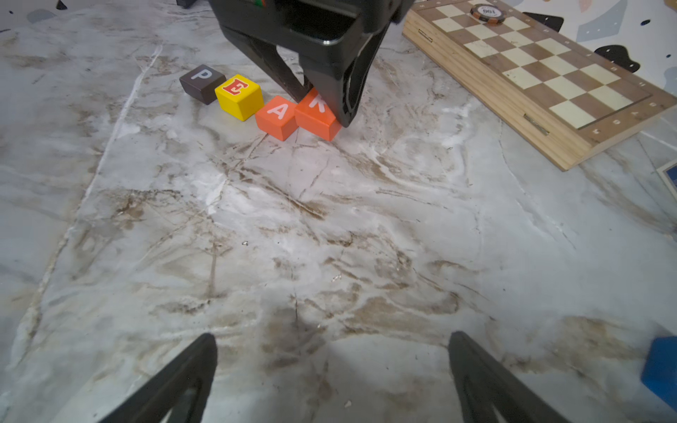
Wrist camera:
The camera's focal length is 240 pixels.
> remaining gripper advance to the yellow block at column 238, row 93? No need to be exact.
16 cm along the approach axis.
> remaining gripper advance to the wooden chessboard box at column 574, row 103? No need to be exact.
15 cm along the approach axis.
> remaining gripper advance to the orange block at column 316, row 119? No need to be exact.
11 cm along the approach axis.
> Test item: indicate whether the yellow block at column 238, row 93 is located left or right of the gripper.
Going by the photo, left.
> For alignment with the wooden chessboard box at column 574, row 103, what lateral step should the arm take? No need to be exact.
Roughly 20 cm to the right.
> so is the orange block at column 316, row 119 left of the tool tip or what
yes
